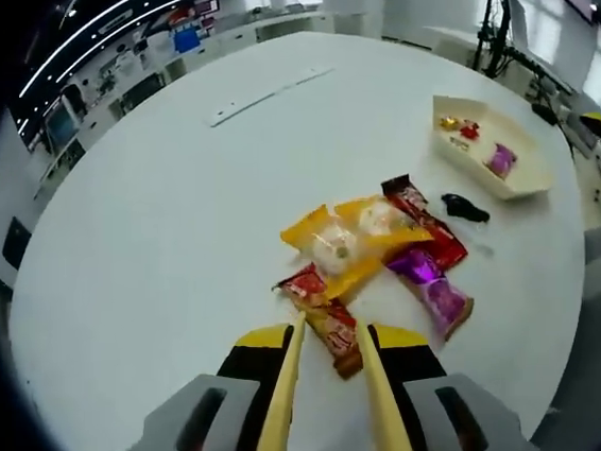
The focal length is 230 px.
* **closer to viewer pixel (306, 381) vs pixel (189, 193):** Pixel (306, 381)
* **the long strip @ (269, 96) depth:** 356 millimetres
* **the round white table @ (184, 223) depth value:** 220 millimetres
